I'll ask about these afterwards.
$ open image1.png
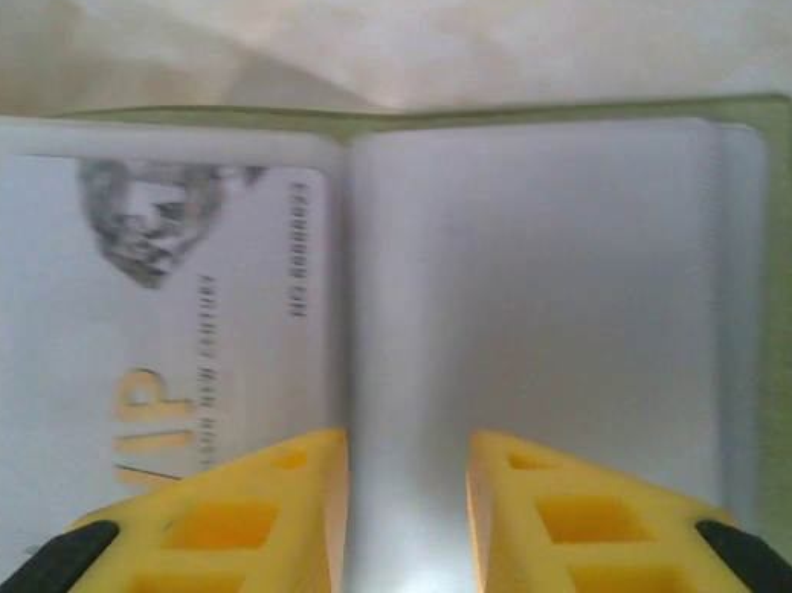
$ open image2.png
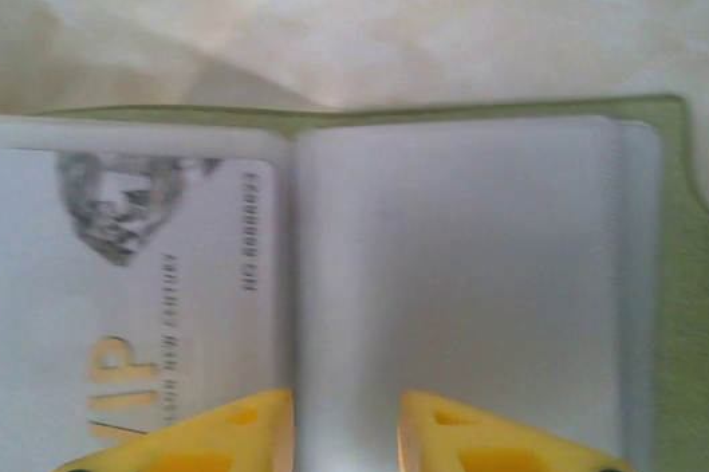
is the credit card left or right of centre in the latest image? Left
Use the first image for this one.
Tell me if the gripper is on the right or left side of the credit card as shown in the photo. Right
